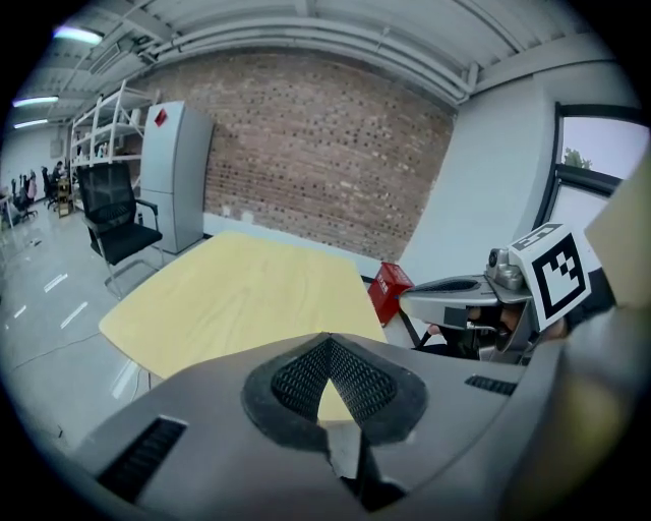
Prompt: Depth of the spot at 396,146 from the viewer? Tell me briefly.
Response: I'd estimate 1.29 m.

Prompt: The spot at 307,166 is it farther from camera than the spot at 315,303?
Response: Yes.

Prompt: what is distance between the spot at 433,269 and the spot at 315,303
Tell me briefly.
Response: It's about 1.40 m.

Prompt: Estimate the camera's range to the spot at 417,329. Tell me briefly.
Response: It's 1.28 m away.

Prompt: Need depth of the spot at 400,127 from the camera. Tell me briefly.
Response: About 1.20 m.

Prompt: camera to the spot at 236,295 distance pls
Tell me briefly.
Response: The camera is 0.31 m from the spot at 236,295.

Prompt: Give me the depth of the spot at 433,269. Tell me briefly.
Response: Maybe 1.30 m.

